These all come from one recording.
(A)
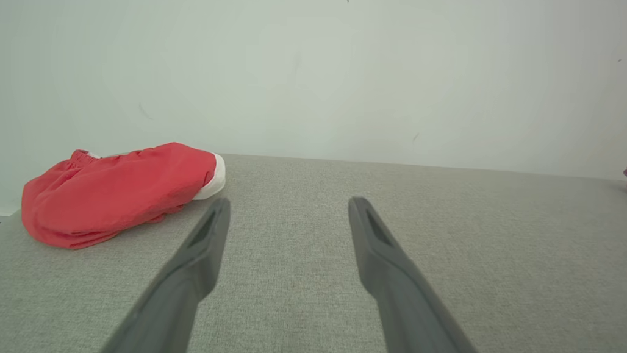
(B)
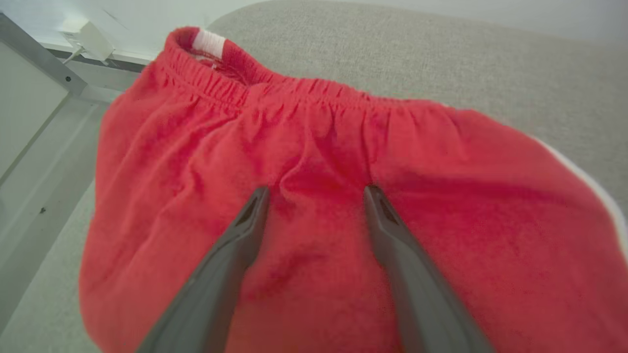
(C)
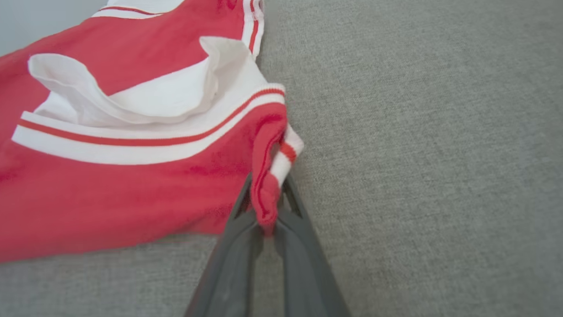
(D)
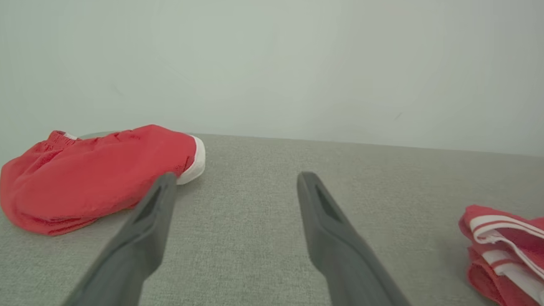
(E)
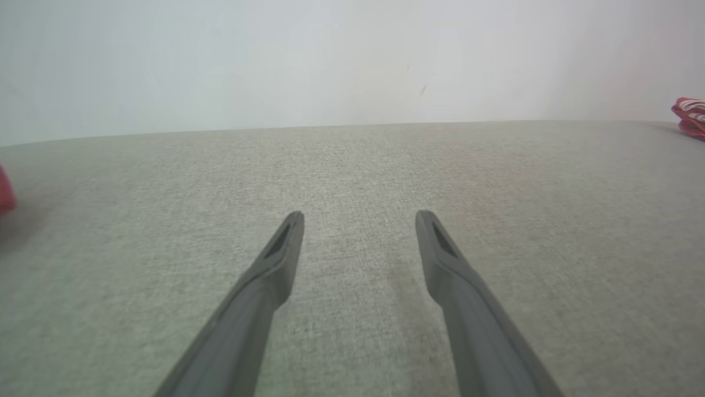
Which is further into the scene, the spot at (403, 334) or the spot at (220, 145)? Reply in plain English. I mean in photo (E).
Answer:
It would be the spot at (220, 145).
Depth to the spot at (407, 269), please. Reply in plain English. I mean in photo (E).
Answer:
About 12.1 cm from the camera.
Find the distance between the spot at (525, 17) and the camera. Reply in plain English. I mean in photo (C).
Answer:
Approximately 16.6 cm.
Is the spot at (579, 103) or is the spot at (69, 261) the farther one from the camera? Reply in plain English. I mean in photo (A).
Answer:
I think the spot at (579, 103).
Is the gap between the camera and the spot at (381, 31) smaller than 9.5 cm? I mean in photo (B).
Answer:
no
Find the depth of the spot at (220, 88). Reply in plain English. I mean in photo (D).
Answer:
The depth is 61.8 cm.
